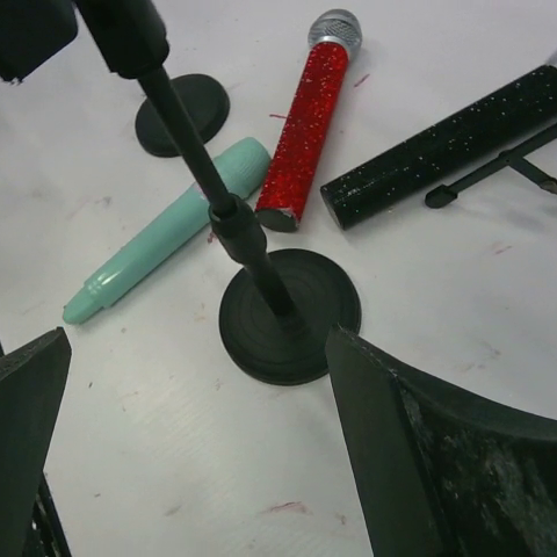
1. Estimate the left/right move needed to align the gripper with the red microphone at (334, 37). Report lengths in cm. Return JSON. Count right as positive.
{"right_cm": 12}
2. Depth of the mint-green microphone at (241, 167) from the viewer in cm? Return JSON.
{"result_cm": 39}
3. The mint-green microphone at (241, 167), left or right of the fingertips, and how much in cm? Return JSON. Positive means right.
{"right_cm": 3}
